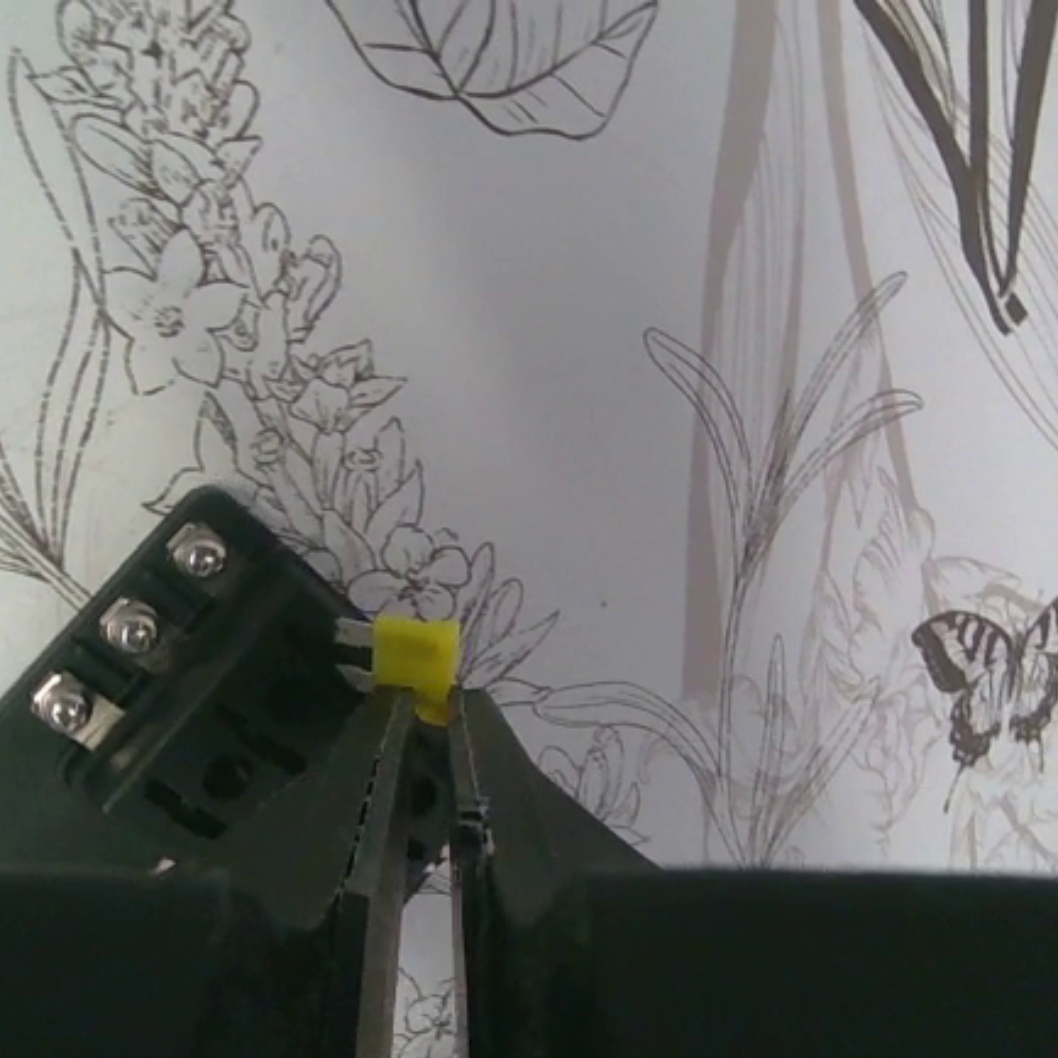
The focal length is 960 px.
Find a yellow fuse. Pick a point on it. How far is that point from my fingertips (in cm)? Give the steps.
Where the fingertips would meet: pixel (403, 708), depth ≈ 14.9 cm
Yellow fuse: pixel (414, 653), depth ≈ 13.8 cm
Forward = object depth - fingertip depth = 13.8 - 14.9 = -1.1 cm
Right of the fingertips ≈ 0.2 cm
Down from the fingertips ≈ -0.9 cm
Total distance = √(forward² + right² + down²) = √((-1.1)² + 0.2² + (-0.9)²) = 1.4 cm
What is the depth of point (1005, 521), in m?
0.255
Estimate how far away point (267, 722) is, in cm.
14.7
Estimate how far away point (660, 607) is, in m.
0.206
